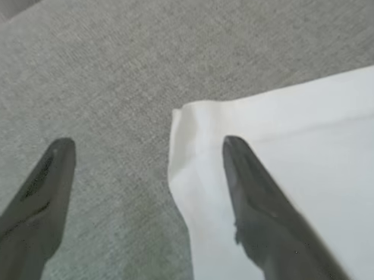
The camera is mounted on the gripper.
**is the point at (30, 279) nearer to camera compared to the point at (155, 155)**
yes

**Determine whether the point at (261, 247) is located at a distance greater than 0.04 m from the camera.**
yes

**Now determine: the point at (63, 21) or the point at (199, 122), which is farther from the camera? Tell me briefly.**
The point at (63, 21), by depth.

**How far do you reckon the point at (261, 247) is from the point at (63, 21)? Tell me briefly.**
Best guess: 0.132 m.

**From this vantage point, how far off is the point at (288, 135)? Tell me briefly.**
0.136 m, roughly.

**Where along the depth axis is the point at (209, 240), counting from the camera? Tell me briefly.**
Around 0.125 m.

